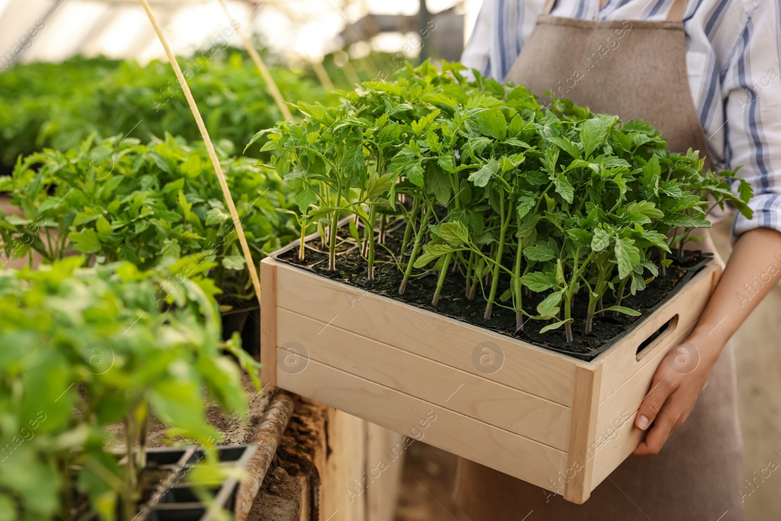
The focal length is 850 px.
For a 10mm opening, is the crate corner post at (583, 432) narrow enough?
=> No.
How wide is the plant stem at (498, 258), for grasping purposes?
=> 5mm.
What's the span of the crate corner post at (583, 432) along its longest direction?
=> 127mm.
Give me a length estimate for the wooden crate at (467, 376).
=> 392mm.
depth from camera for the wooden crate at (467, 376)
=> 843mm.
